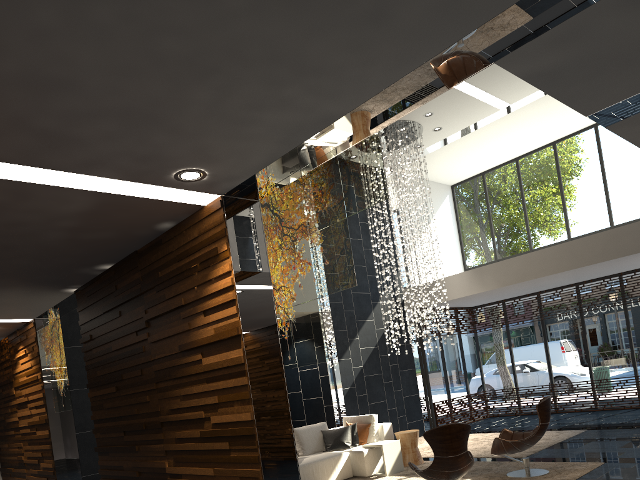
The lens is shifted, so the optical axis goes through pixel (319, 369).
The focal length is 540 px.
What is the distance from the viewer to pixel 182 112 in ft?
8.08

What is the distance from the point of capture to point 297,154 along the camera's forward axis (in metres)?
3.09

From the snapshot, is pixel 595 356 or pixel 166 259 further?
pixel 595 356

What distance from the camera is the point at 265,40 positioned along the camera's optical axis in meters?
2.04

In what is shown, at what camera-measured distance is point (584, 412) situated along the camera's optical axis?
11.7 m

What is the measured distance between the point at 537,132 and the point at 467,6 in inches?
415

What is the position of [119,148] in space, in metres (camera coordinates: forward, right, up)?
(2.71, -1.01, 1.11)

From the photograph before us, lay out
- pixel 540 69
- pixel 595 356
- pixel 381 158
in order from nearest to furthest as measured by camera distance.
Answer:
1. pixel 540 69
2. pixel 381 158
3. pixel 595 356

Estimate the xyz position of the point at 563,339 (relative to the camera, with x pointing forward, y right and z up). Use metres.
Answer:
(12.01, 5.43, 0.66)

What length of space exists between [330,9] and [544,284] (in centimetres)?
1027

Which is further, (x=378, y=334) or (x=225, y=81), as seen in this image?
(x=378, y=334)

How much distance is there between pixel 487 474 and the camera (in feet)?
22.6

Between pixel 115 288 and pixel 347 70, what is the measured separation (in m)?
3.24

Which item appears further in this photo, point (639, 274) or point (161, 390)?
point (639, 274)

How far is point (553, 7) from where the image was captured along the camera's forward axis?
2.10 m

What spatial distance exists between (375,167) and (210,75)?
7.05 ft

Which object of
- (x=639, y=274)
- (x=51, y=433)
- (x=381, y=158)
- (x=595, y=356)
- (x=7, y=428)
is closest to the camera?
(x=381, y=158)

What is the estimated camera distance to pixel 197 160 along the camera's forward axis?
2978mm

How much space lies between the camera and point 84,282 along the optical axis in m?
5.30

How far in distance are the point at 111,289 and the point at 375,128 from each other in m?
3.02

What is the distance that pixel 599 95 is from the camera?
2908 mm

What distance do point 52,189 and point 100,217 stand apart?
0.56m

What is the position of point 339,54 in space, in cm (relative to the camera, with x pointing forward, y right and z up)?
(219, 8, 128)
